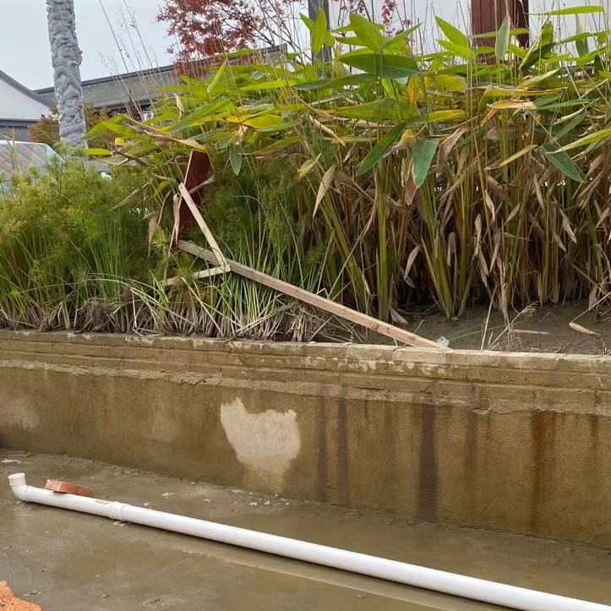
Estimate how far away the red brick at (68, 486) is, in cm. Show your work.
Opposite edges: (44, 484), (92, 491)
Physical size: about 24.3 cm
Size in the image = sqrt((92 - 44)^2 + (491 - 484)^2) = 49 px
Focal length: about 870 px
Depth = focal length * physical size / size in the image = 870 * 24.3 / 49 = 431.4 cm
